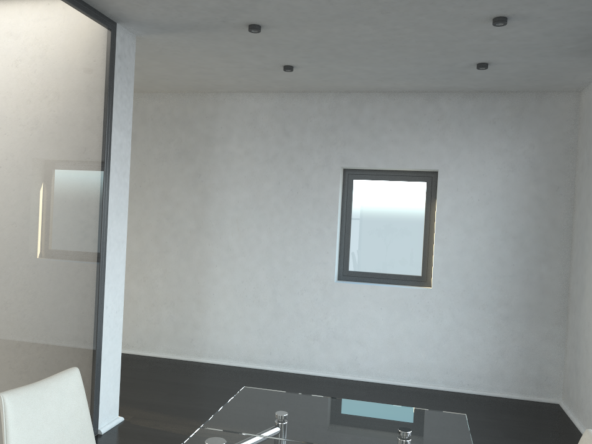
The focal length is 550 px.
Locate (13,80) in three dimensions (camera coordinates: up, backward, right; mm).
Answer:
(701, -2728, -1400)

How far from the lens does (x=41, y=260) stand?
118 inches

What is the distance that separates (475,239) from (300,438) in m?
3.52

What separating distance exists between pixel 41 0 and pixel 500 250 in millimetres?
4008

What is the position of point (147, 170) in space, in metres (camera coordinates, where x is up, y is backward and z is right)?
(0.53, -5.68, -1.53)

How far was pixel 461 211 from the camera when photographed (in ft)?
16.4

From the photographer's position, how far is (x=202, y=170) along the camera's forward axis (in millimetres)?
5545

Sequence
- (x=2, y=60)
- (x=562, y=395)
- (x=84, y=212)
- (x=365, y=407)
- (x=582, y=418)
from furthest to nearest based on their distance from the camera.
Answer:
(x=562, y=395) > (x=582, y=418) > (x=84, y=212) > (x=2, y=60) > (x=365, y=407)

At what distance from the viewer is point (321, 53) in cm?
405

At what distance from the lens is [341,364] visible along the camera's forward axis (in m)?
5.23

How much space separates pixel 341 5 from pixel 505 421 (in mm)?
3290

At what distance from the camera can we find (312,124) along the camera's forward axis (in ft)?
17.4

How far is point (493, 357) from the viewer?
4.93 meters

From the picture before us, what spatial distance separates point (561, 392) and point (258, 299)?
2.84 metres

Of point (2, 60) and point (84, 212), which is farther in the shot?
point (84, 212)

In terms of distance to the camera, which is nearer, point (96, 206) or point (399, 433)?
point (399, 433)

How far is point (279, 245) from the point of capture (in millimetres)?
5364

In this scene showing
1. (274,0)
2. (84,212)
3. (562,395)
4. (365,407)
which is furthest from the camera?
(562,395)

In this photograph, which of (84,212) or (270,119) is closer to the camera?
(84,212)

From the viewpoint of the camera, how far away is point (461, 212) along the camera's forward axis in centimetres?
500

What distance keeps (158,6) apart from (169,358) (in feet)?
11.7

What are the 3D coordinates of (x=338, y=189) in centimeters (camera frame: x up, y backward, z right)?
(31, -524, 40)

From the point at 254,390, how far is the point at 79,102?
202 cm
